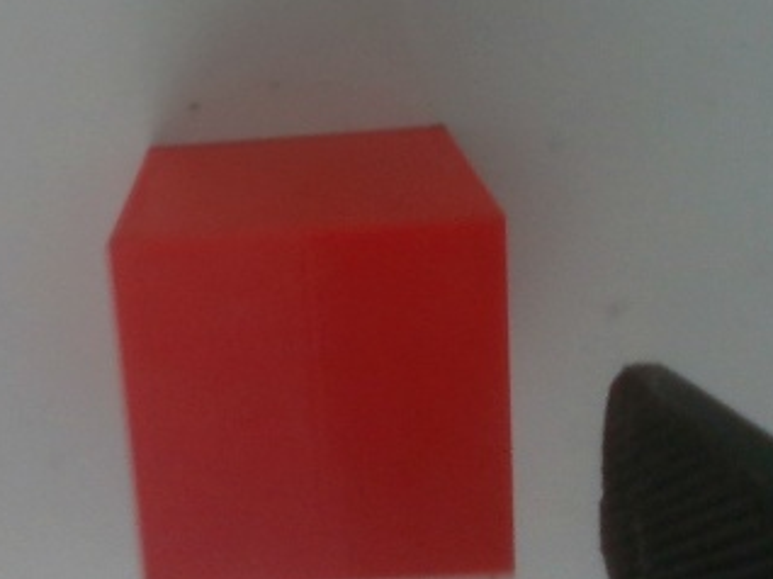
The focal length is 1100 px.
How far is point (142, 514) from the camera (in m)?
0.144
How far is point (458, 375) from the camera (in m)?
0.139
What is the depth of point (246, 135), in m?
0.178
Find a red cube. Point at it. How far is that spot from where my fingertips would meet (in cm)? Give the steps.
Where the fingertips would meet: pixel (287, 455), depth ≈ 11.9 cm
Red cube: pixel (309, 363), depth ≈ 13.9 cm
Ahead = object depth - fingertip depth = 13.9 - 11.9 = 2.0 cm
Right of the fingertips ≈ 0.4 cm
Down from the fingertips ≈ -0.7 cm
Total distance = √(ahead² + right² + down²) = √(2.0² + 0.4² + (-0.7)²) = 2.2 cm
